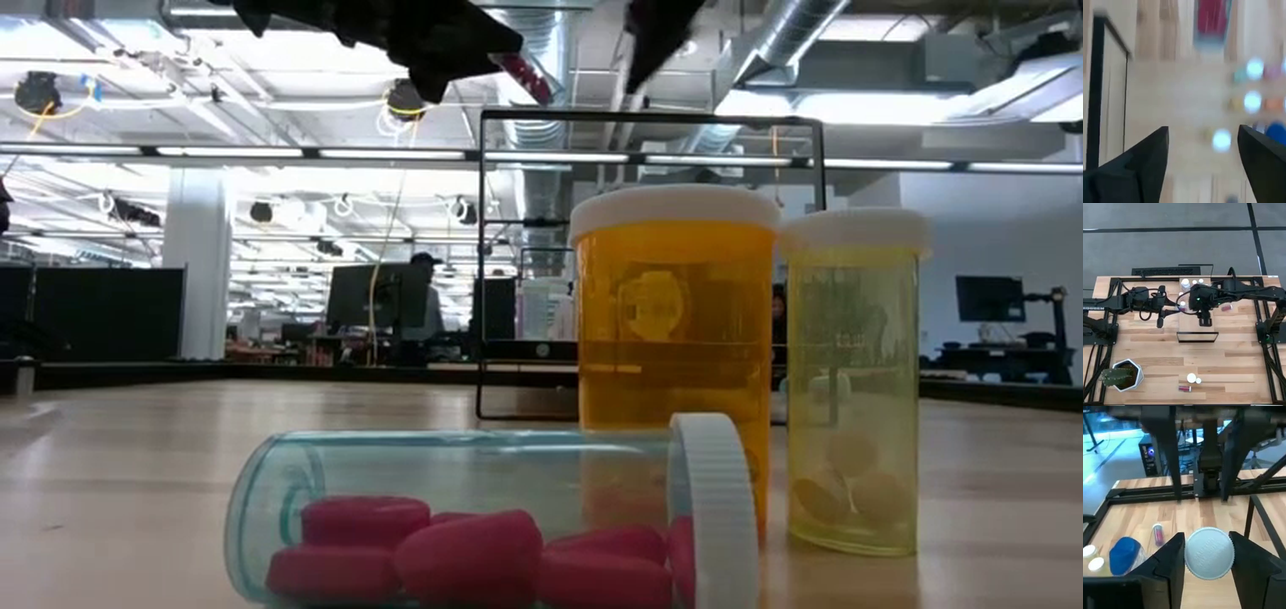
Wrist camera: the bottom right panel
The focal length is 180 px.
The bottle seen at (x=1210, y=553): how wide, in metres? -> 0.025 m
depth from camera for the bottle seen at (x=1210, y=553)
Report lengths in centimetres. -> 9.1 cm
